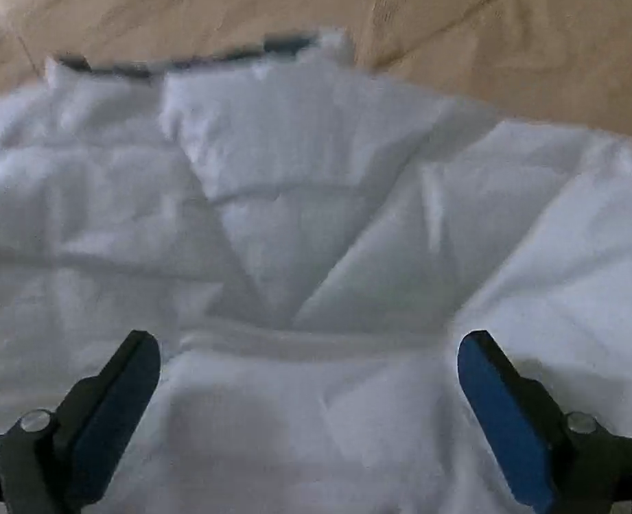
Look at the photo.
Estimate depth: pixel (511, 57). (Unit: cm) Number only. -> 27.7
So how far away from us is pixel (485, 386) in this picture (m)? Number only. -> 0.089
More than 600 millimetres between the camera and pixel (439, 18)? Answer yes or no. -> No.
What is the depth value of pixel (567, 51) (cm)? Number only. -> 27.9
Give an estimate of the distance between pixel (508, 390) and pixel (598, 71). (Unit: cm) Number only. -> 31.8
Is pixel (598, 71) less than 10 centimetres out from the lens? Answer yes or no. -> No.
